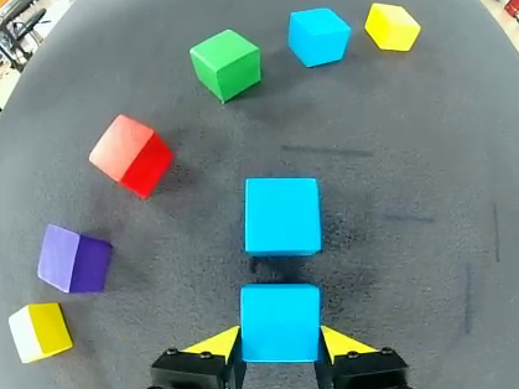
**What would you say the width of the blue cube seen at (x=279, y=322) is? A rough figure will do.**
1 inch

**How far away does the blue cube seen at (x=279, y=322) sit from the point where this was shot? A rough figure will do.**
4 inches

